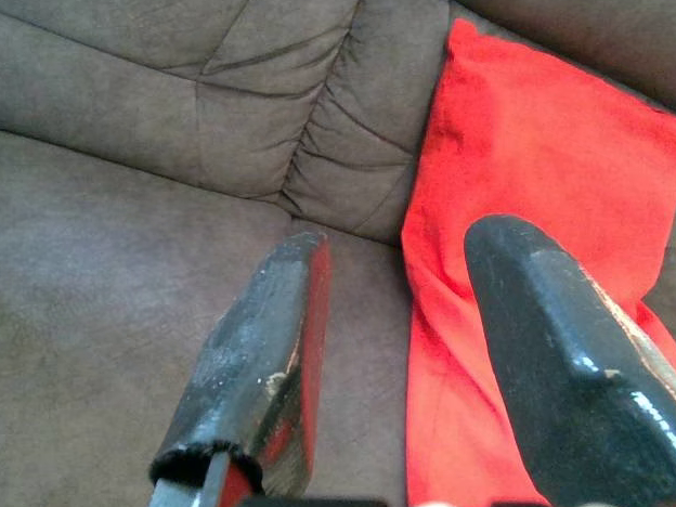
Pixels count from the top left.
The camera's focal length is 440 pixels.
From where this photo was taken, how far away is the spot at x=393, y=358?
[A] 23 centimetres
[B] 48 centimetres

B

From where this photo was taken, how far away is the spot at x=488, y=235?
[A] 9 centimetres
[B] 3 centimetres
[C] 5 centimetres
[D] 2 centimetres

A

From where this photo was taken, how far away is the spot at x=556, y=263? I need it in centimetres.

7 centimetres

